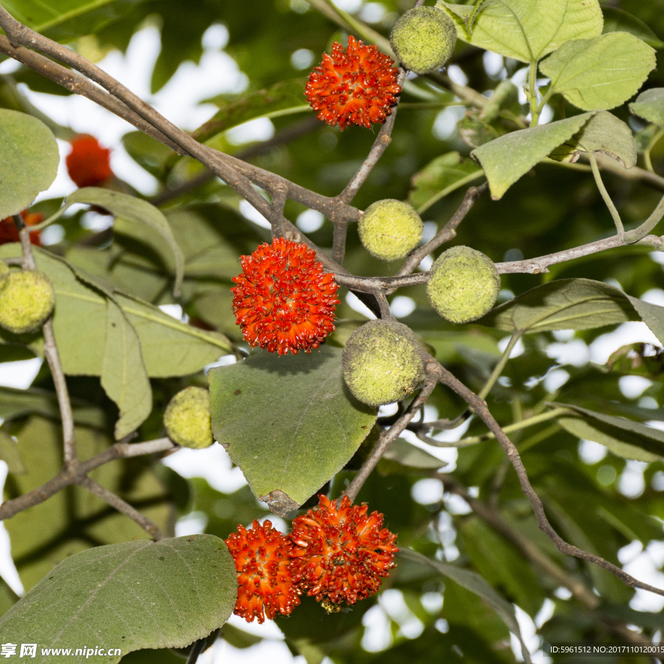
1. If I'm looking through this camera, how far away is the thin twig at (393, 432)? (Unit: centimetres)
It's 23.8 centimeters away.
2. What is the distance between the thin twig at (393, 432) and the paper mulberry fruit at (284, 298), measured point to point? (Unit: centimetres)
It comes to 4.0 centimeters.
3. Based on this photo, what's the distance between the orange-red fruit cluster at (312, 559) and the green unripe fruit at (381, 362)? (Unit: centimetres)
5.4 centimeters or so.
4. What's the distance from my viewpoint to the green unripe fruit at (381, 362)? (Unit: centimetres)
Close to 22.5 centimeters.
